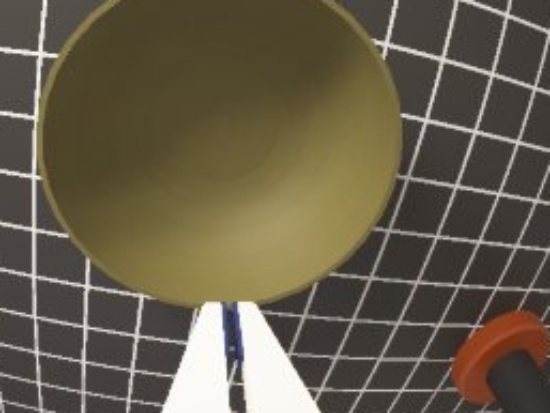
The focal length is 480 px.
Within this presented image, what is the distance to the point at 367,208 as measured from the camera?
22.9cm

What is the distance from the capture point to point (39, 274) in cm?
27.8

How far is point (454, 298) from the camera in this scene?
331 millimetres

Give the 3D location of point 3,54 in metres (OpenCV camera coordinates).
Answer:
(-0.142, -0.080, 0.214)

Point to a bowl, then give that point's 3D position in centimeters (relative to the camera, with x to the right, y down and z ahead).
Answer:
(219, 135), at (-2.9, -3.7, 24.8)

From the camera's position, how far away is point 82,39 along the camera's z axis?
0.17m

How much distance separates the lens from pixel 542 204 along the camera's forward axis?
306 mm

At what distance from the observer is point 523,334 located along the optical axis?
336 mm

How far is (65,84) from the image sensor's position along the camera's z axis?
0.18 m

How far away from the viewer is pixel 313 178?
0.829 ft
